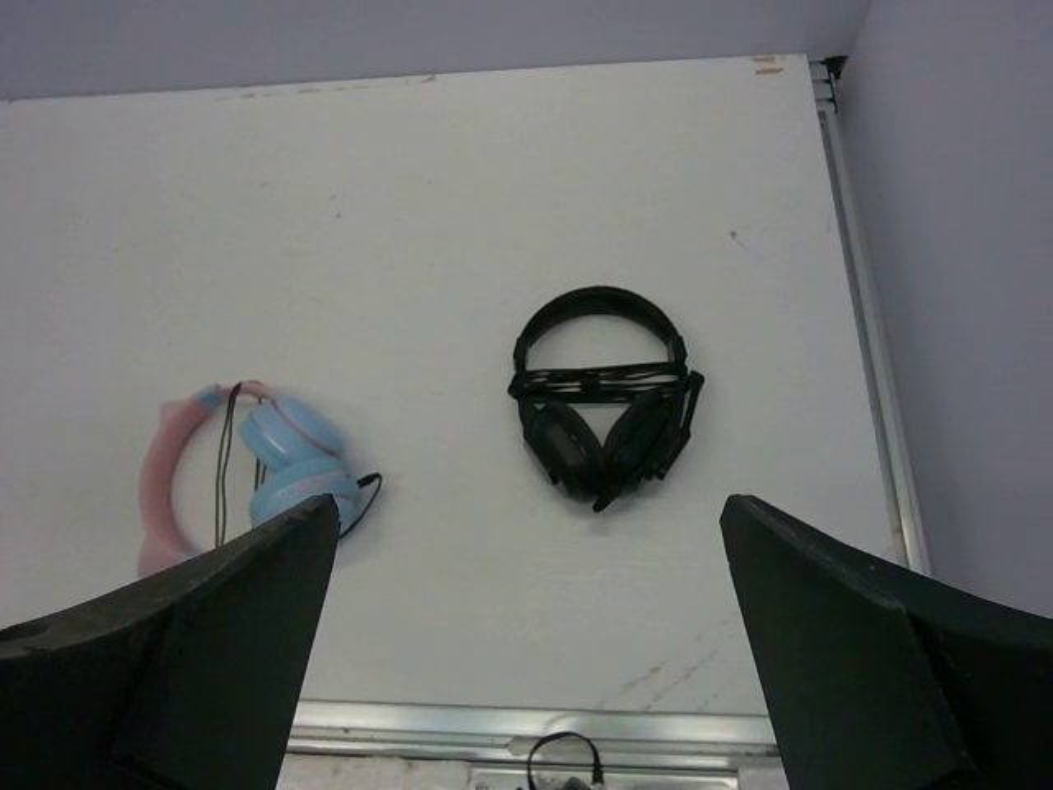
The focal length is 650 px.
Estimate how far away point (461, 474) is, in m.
0.591
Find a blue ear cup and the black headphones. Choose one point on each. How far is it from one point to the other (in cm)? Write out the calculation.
Blue ear cup: at (308, 478), depth ~ 53.8 cm
Black headphones: at (645, 443), depth ~ 51.8 cm
Difference across the image ~ 27.9 cm
Depth difference = 53.8 - 51.8 = 2.0 cm
Total distance = sqrt(difference across the image**2 + depth difference**2) = sqrt(27.9**2 + 2.0**2) = 28.0 cm
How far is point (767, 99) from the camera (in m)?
0.726
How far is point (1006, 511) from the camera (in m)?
0.471
